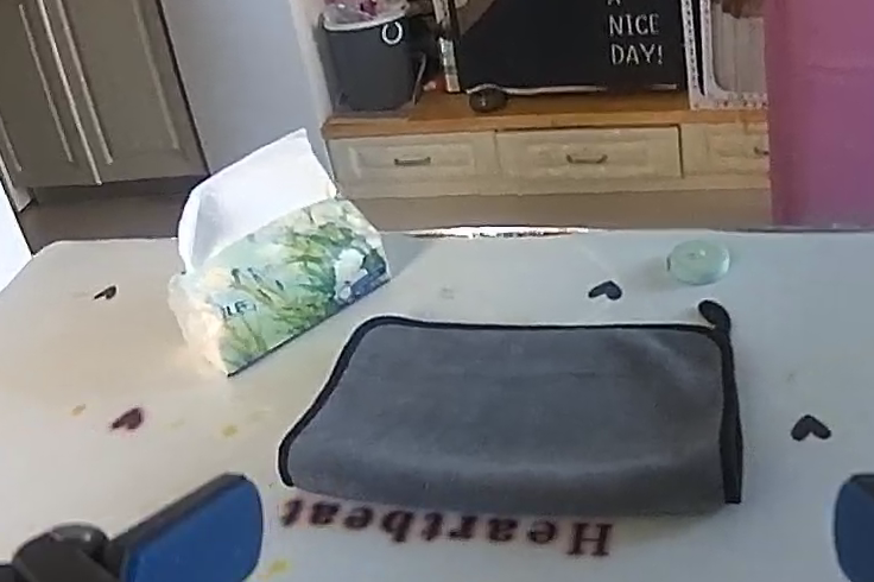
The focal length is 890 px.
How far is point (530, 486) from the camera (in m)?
0.543
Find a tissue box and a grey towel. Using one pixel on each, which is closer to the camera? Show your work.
Tissue box: at (283, 278), depth ~ 70.5 cm
Grey towel: at (454, 417), depth ~ 61.6 cm
Compare the depths: 61.6 < 70.5
Answer: grey towel
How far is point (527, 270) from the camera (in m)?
0.780
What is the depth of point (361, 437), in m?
0.589
